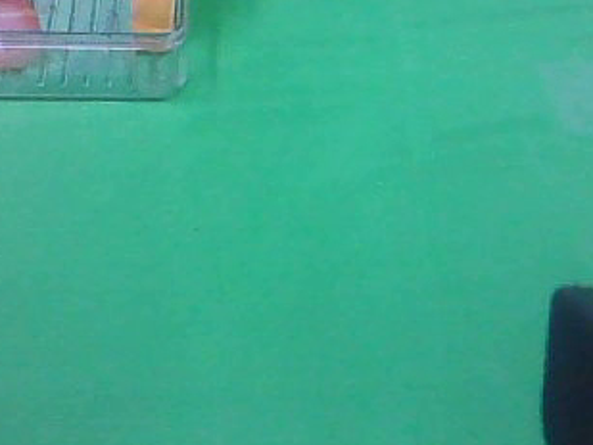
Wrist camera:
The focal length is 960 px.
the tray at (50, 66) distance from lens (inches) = 17.1
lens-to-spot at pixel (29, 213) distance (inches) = 16.1
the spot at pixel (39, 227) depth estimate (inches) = 16.0
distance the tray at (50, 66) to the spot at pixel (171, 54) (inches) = 2.2
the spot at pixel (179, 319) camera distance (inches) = 15.3
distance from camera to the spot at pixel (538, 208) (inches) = 17.0
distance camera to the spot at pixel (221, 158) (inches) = 17.1
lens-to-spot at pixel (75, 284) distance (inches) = 15.5
